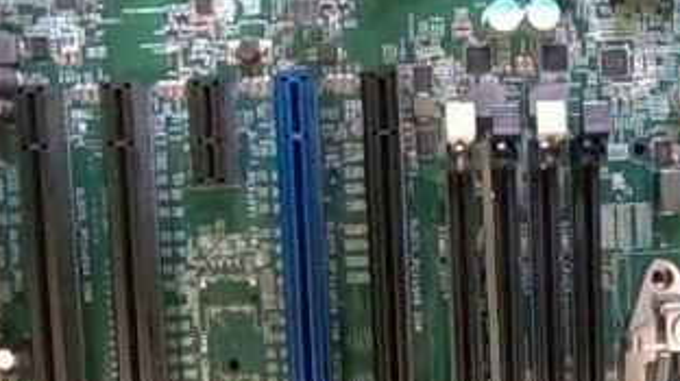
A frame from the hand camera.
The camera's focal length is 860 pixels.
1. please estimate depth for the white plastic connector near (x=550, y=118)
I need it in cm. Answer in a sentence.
The white plastic connector near (x=550, y=118) appears at a camera distance of 19.4 centimeters.
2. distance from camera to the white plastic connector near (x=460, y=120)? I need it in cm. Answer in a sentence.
The scene depth at the white plastic connector near (x=460, y=120) is 19.5 centimeters.
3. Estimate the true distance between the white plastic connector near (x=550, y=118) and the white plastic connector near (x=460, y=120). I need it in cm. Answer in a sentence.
The distance from the white plastic connector near (x=550, y=118) to the white plastic connector near (x=460, y=120) is 2.0 centimeters.
